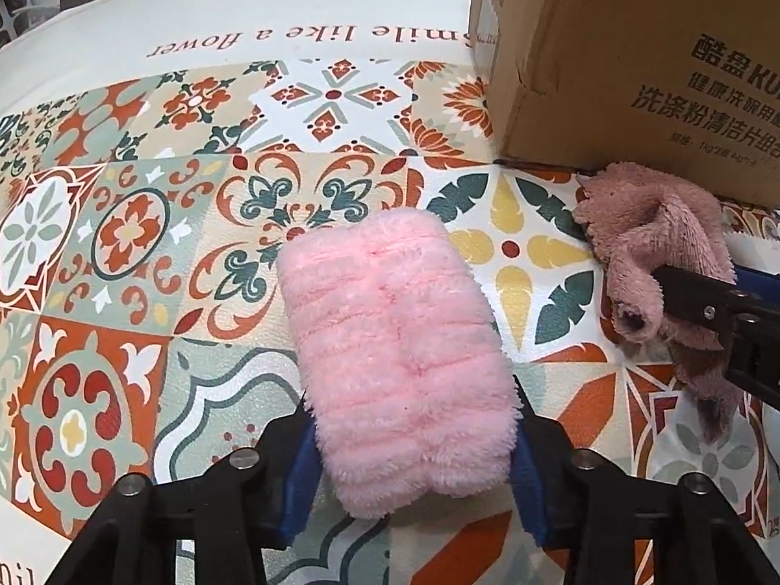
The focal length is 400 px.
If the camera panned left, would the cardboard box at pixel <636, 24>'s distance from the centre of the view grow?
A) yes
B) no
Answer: A
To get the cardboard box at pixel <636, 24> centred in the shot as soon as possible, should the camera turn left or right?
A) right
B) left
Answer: A
